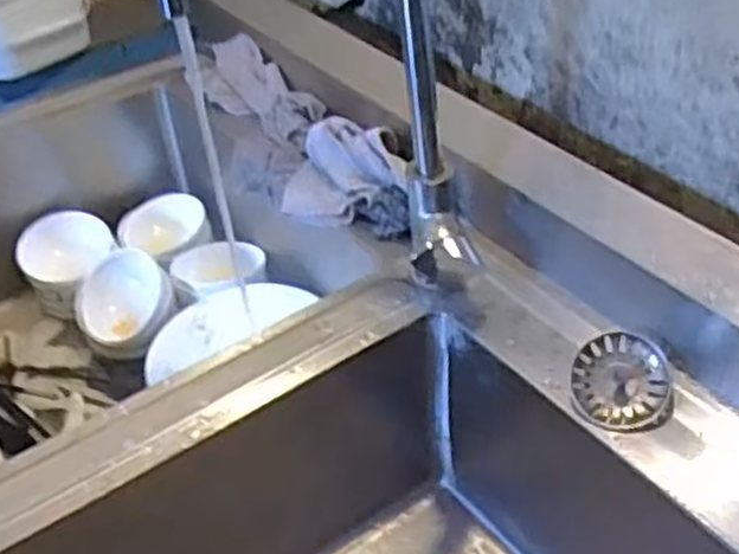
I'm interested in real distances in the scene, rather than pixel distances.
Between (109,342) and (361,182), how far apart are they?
15.63 inches

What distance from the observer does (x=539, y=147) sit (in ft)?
2.54

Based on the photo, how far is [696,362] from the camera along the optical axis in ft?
2.33

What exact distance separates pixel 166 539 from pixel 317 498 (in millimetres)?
157

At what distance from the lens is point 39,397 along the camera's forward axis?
1.06 m

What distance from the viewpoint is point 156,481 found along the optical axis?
832mm

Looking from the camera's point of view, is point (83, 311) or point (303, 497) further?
point (83, 311)

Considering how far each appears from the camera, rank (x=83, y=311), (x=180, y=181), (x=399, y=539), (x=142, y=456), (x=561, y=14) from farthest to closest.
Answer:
1. (x=180, y=181)
2. (x=83, y=311)
3. (x=399, y=539)
4. (x=561, y=14)
5. (x=142, y=456)

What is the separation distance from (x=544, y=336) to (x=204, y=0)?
745mm

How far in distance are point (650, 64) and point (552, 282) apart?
20.9cm

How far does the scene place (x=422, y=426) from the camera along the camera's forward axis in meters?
0.94

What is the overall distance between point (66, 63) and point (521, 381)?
854 millimetres

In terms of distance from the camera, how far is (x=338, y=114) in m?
1.01

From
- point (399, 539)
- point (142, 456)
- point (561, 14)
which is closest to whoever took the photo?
point (142, 456)

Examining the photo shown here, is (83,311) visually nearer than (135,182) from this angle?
Yes

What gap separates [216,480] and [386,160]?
1.160 feet

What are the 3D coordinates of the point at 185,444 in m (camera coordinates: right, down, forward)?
(-0.143, 0.131, 0.709)

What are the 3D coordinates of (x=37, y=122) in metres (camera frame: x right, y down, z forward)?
(-0.446, -0.208, 1.213)

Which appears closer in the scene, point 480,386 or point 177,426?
point 177,426

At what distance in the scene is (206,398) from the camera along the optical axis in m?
0.75

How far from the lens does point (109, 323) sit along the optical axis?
110.0 centimetres

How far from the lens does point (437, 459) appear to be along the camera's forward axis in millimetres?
943

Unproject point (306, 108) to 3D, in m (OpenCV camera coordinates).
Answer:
(-0.073, -0.196, 1.037)
